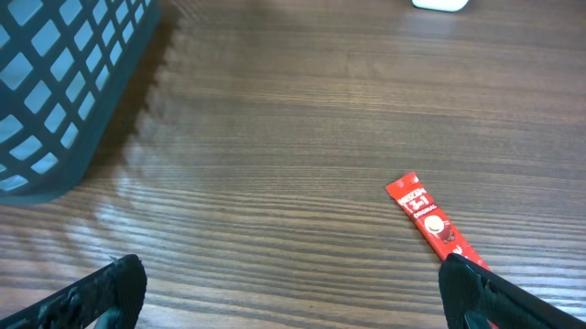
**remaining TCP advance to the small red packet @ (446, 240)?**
Around 5.3 inches

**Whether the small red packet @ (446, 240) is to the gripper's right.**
Yes

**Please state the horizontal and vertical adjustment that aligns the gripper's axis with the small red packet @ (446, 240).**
Right by 5.3 inches; down by 4.0 inches

